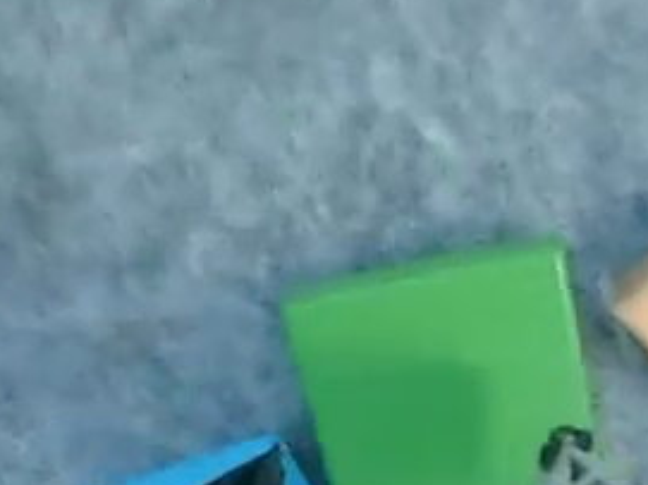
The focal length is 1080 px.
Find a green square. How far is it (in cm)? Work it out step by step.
Position in the image: (436, 381)
Opposite edges: (311, 420), (586, 365)
Apparent size = sqrt((586 - 311)^2 + (420 - 365)^2) = 280 px
True size: about 3.5 cm
Depth = focal length * true size / apparent size = 1080 * 3.5 / 280 = 13.5 cm
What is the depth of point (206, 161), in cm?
13.9
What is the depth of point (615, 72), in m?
0.129
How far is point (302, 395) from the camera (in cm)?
14.8
